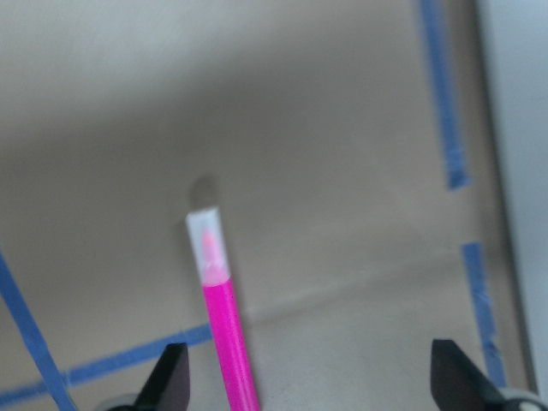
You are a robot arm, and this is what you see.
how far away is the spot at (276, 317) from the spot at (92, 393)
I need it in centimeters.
About 11.5 centimeters.
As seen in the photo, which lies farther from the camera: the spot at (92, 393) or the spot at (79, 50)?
The spot at (92, 393).
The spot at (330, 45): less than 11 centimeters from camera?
No.
